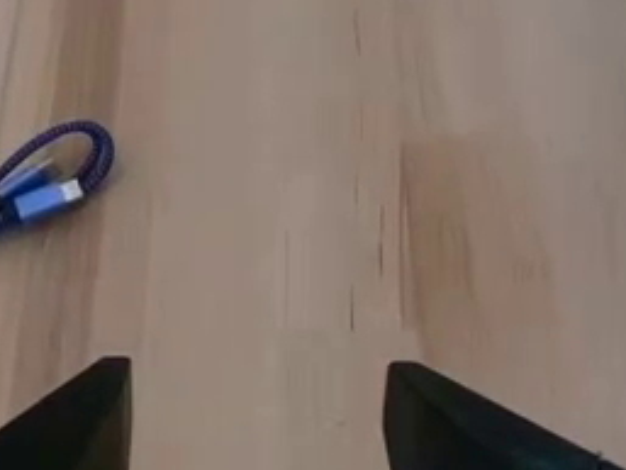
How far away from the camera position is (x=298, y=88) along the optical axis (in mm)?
310

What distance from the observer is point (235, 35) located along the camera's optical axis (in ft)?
1.063

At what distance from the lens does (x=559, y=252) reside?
0.275 metres

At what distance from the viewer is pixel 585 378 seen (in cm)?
25.6

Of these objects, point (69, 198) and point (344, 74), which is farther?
point (344, 74)

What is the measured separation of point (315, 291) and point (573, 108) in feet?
0.379

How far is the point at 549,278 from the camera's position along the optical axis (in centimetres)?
27.1

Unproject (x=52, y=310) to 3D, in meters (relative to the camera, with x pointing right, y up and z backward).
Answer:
(-0.094, -0.027, -0.273)

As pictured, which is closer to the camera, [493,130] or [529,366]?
[529,366]

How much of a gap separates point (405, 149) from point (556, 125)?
53 mm

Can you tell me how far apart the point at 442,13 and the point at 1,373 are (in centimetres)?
21.7

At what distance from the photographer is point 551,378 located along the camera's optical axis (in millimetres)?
256

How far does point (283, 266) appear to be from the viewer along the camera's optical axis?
0.277 m

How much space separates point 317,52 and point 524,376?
146 millimetres

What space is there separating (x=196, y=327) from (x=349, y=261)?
5.7 cm

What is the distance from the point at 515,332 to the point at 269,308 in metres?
0.080

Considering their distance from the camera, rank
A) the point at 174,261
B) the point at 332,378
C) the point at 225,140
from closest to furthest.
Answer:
the point at 332,378 < the point at 174,261 < the point at 225,140

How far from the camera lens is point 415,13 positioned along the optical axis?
1.061ft

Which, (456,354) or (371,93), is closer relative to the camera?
(456,354)

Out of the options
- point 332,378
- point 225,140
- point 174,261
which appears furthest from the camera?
point 225,140

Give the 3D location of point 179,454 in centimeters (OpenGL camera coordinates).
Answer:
(-4.3, -7.1, -24.8)

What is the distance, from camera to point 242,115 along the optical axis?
306mm

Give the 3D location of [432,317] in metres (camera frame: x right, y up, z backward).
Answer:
(0.038, -0.027, -0.266)
